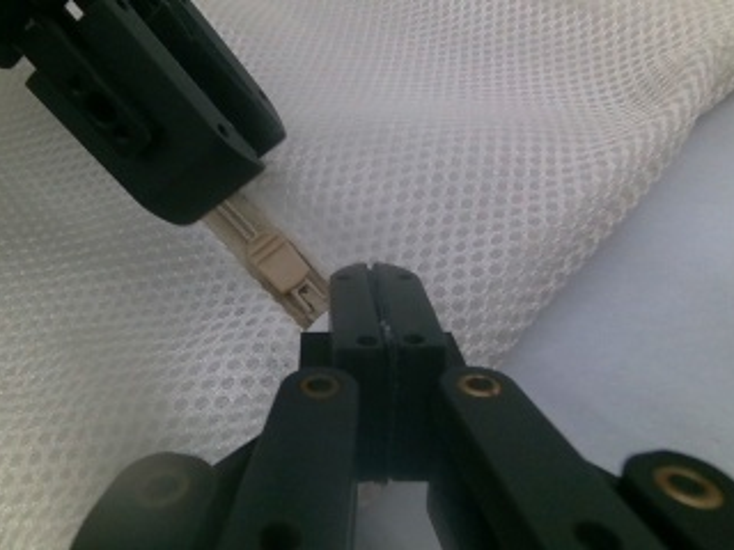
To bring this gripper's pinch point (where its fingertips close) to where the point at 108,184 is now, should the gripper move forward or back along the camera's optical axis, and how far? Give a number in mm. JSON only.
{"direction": "forward", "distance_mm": 28}

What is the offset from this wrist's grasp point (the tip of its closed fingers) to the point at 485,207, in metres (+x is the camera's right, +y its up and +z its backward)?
(0.027, 0.022, -0.003)

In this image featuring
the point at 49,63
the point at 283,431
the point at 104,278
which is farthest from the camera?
the point at 104,278

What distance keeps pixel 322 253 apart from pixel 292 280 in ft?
0.047

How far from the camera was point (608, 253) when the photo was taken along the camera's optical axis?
0.149 m

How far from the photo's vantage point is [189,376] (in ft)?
0.312

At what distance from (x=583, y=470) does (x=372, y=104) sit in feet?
0.440

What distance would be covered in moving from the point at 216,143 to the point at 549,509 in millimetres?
80

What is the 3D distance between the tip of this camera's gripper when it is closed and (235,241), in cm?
3.5

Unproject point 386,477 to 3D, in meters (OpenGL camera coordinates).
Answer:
(0.003, -0.033, -0.080)

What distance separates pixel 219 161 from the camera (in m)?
0.096

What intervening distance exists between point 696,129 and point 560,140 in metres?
0.076

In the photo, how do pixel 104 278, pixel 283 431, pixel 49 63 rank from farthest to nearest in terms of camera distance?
pixel 104 278, pixel 49 63, pixel 283 431

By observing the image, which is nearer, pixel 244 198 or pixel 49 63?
pixel 49 63

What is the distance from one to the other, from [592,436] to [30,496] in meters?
0.123

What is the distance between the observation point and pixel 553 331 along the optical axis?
0.128m

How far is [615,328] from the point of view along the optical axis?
0.457ft

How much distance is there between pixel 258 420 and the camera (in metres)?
0.091

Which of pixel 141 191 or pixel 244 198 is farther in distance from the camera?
pixel 244 198

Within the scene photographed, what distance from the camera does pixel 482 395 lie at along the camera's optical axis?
6.9 centimetres

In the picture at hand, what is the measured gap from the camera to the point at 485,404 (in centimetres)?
6.7

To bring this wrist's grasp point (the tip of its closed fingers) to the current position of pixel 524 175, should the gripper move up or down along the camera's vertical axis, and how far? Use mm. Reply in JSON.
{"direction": "up", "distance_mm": 30}

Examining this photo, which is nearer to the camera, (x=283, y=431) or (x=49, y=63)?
(x=283, y=431)

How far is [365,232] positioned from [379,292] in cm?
2.9

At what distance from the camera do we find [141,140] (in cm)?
8.9

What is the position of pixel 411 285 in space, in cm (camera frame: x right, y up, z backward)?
(0.8, -0.2, -9.2)

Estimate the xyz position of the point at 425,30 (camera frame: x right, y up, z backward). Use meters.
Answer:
(0.022, 0.092, -0.188)
